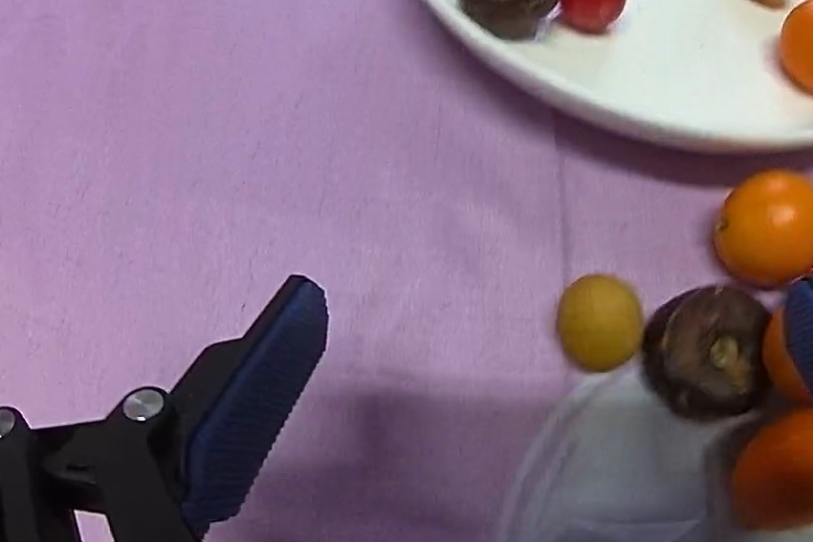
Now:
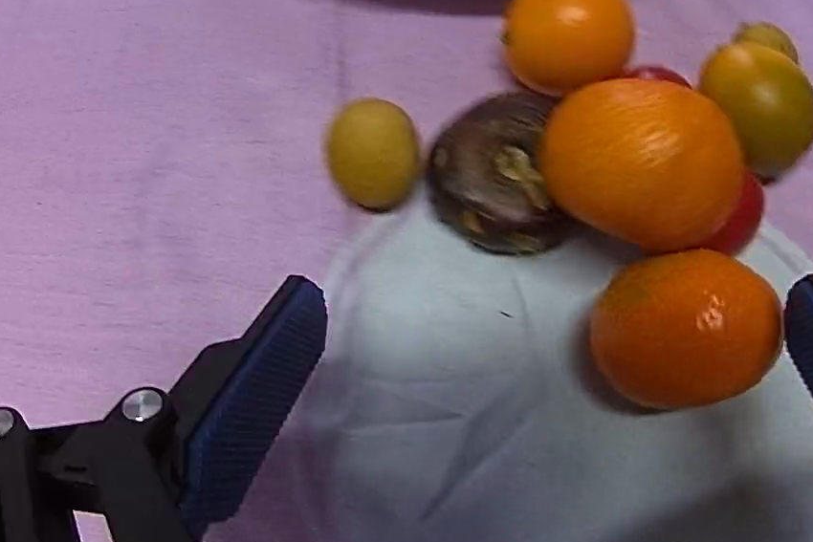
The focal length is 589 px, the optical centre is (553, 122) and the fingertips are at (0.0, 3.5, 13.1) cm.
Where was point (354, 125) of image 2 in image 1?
[593, 305]
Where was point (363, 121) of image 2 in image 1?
[601, 303]
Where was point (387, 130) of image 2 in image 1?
[621, 313]
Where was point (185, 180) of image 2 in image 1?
[404, 313]
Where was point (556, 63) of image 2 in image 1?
[765, 260]
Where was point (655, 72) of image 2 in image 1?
out of view
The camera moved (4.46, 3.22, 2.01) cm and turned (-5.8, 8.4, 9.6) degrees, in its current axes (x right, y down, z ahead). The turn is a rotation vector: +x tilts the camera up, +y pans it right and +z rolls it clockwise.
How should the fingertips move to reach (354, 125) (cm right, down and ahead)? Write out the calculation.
Match in image 1: (593, 305)
Lens distortion: small
With the camera's turn undone = (593, 305) rotated by (5.8, -8.4, -9.6) degrees = (531, 239)
Shift in x = 531 - 354 = 177 px
Pixels from centre = 531 - 553 = -22 px
Depth = (focal length · move right - pixels from centre · move ahead) / shift = (589 · 4.46 - (-22) · 2.01) / 177 = (2626.94 - (-44.22)) / 177 = 2671.16 / 177 = 15.1 cm
Right of the camera ≈ -5.3 cm
Down from the camera ≈ 0.1 cm
Offset = (right, down, depth) - fingertips = (-5.3, 0.1, 15.1) - (0.0, 3.5, 13.1) = (-5.3, -3.4, 2.0) cm
Is that point where the fingertips would close? no
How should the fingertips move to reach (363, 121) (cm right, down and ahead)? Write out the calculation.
Match in image 1: (601, 303)
Lens distortion: small
With the camera's turn undone = (601, 303) rotated by (5.8, -8.4, -9.6) degrees = (538, 236)
Shift in x = 538 - 363 = 175 px
Pixels from centre = 538 - 553 = -15 px
Depth = (focal length · move right - pixels from centre · move ahead) / shift = (589 · 4.46 - (-15) · 2.01) / 175 = (2626.94 - (-30.15)) / 175 = 2657.09 / 175 = 15.2 cm
Right of the camera ≈ -5.1 cm
Down from the camera ≈ 0.0 cm
Offset = (right, down, depth) - fingertips = (-5.1, 0.0, 15.2) - (0.0, 3.5, 13.1) = (-5.1, -3.5, 2.1) cm
Is that point where the fingertips would close? no
